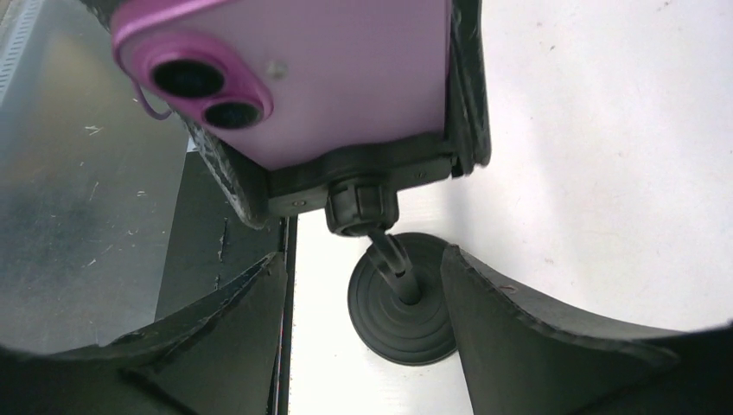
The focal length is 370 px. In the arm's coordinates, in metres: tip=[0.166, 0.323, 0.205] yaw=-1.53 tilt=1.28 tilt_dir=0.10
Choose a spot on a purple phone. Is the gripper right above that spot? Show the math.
Purple phone: pixel (306, 78)
Spot straight below the gripper: (409, 314)
Gap right in the picture ≈ -0.001 m
Gap up in the picture ≈ 0.029 m
Picture right, in the arm's axes = (cos(yaw), sin(yaw)) = (cos(-1.53), sin(-1.53)) = (0.041, -0.999)
Picture up, in the arm's axes = (-sin(yaw), cos(yaw)) = (0.999, 0.041)
Move = gap right · picture right + gap up · picture up = -0.001 · (0.041, -0.999) + 0.029 · (0.999, 0.041) = (0.029, 0.002) m
New position = tip + move = (0.166, 0.323) + (0.029, 0.002) = (0.195, 0.325) m
Length of the move = √(0.029² + 0.002²) = 0.029 m
Lined up (within 0.02 m)? 0.029 ≥ 0.02, so no
